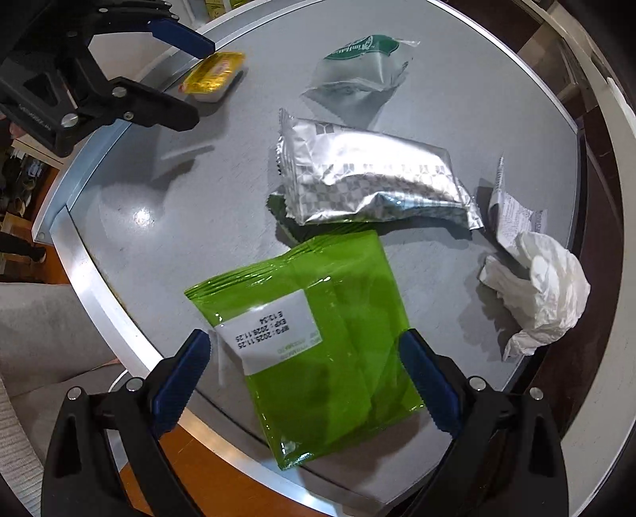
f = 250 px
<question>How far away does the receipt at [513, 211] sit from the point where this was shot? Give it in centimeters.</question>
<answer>It's 11.8 cm away.</answer>
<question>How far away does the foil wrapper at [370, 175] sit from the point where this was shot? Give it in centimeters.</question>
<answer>It's 10.2 cm away.</answer>
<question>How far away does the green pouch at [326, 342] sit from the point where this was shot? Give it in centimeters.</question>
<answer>It's 10.0 cm away.</answer>
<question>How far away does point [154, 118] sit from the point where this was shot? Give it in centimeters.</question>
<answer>It's 8.2 cm away.</answer>
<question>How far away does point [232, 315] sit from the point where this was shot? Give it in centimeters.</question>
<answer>It's 9.7 cm away.</answer>
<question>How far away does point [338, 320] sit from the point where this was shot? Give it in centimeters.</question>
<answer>It's 10.2 cm away.</answer>
